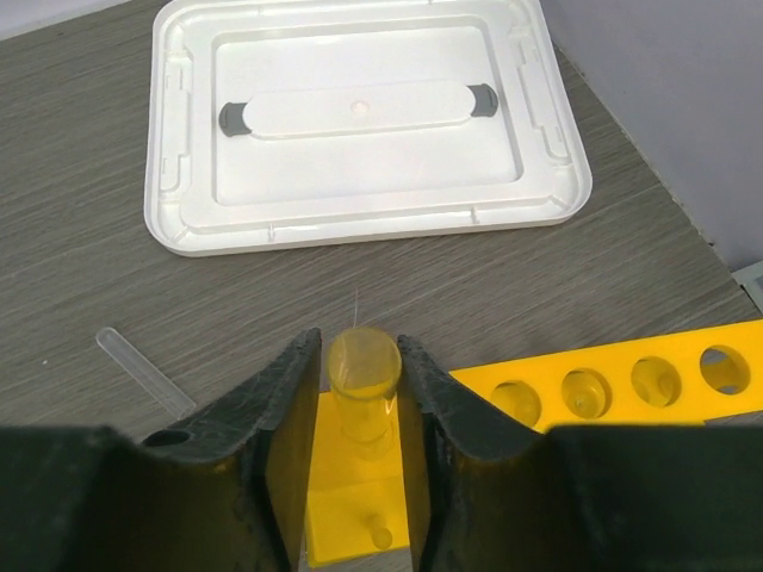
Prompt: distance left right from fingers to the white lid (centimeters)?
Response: 0.6 cm right

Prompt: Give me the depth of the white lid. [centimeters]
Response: 36.3 cm

